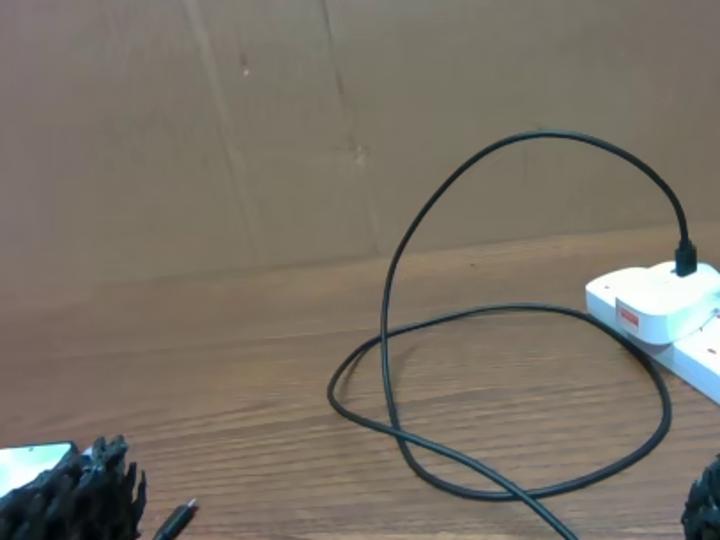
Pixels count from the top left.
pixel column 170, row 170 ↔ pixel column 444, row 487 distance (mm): 510
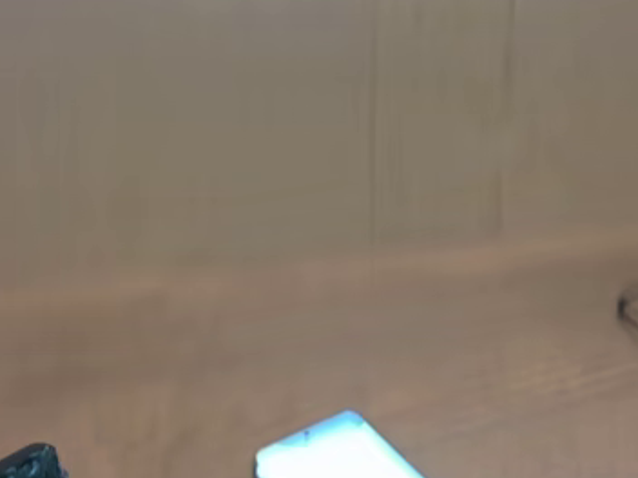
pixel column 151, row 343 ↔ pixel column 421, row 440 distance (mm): 242
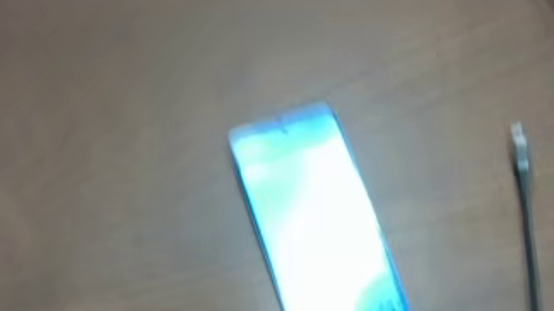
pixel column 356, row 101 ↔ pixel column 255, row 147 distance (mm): 81
